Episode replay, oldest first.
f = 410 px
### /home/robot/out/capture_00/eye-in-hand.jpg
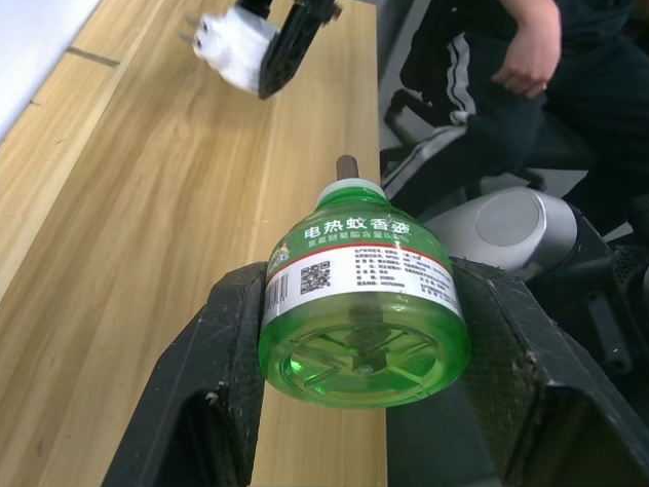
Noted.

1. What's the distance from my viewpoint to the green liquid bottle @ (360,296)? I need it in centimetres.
6.8
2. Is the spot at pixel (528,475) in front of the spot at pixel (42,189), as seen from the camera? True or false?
true
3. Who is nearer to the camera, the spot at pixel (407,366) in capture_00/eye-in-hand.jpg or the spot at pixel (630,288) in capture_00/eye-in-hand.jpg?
spot at pixel (407,366) in capture_00/eye-in-hand.jpg
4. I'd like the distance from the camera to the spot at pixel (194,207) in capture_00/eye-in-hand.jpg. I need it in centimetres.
30.5
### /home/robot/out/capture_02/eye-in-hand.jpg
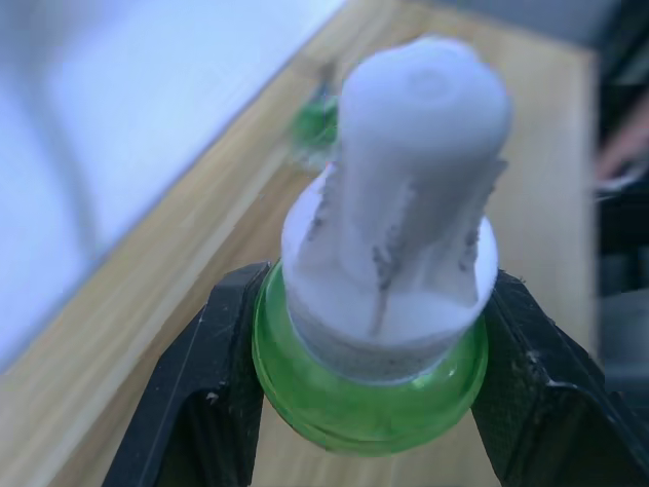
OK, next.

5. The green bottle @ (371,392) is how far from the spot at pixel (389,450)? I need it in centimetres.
1.1
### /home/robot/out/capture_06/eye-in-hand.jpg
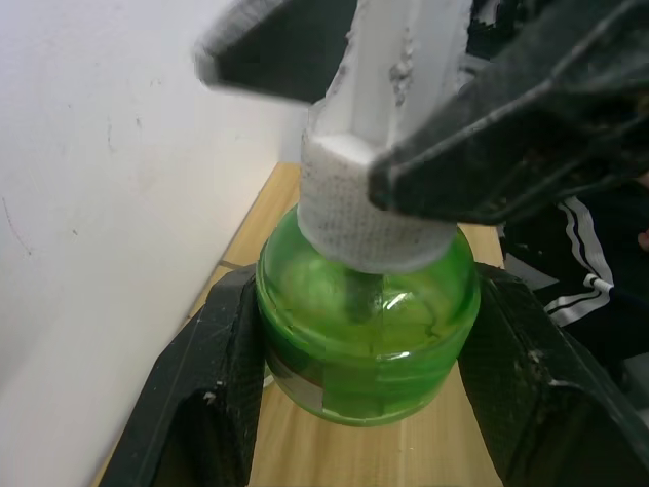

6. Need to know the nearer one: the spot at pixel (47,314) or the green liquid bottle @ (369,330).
green liquid bottle @ (369,330)
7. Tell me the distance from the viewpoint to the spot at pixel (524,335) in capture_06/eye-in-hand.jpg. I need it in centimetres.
6.3
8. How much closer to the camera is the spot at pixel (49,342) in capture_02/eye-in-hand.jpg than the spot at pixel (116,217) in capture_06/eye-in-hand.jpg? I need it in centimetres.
5.1
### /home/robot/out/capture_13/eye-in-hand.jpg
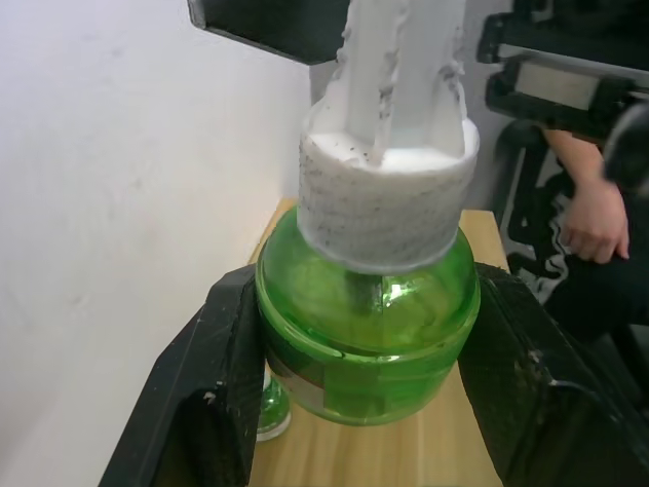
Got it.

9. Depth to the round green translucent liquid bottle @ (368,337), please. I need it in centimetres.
6.4
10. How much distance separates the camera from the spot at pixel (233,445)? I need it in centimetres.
6.2
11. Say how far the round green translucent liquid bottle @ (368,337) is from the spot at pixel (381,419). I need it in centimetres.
3.0
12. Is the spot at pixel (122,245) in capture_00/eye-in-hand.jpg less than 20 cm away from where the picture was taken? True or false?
false
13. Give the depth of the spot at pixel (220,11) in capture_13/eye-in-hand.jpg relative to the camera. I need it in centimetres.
7.1
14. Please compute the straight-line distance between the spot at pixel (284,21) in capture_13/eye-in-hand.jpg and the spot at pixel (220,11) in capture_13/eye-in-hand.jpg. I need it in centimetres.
1.3
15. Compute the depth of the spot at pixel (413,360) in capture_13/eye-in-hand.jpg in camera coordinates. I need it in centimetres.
6.6
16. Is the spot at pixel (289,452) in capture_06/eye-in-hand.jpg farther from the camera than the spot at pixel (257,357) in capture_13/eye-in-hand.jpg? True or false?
true
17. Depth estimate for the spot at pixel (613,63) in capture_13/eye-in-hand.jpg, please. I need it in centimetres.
9.3
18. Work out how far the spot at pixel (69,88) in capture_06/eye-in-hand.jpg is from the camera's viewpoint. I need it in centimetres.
23.1
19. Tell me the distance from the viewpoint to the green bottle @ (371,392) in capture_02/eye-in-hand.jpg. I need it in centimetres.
6.4
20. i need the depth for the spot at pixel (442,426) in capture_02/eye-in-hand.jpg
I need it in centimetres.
6.7
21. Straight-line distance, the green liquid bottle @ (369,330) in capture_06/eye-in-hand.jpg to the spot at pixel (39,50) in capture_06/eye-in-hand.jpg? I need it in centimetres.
24.3
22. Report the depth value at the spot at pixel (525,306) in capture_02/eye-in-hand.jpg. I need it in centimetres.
7.0
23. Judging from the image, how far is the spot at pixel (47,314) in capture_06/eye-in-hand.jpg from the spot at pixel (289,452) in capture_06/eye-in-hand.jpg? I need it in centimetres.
18.5
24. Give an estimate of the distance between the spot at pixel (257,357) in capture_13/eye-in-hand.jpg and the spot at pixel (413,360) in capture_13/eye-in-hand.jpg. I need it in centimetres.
2.8
